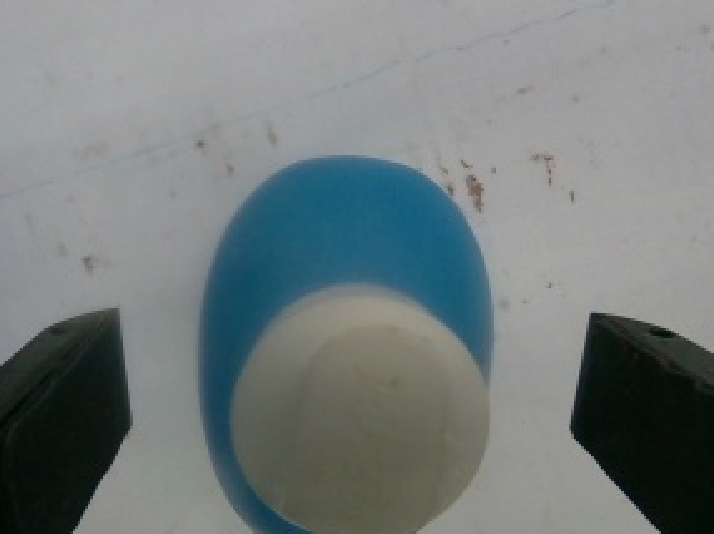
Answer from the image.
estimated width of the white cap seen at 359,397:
31 mm
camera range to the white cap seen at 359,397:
62 mm
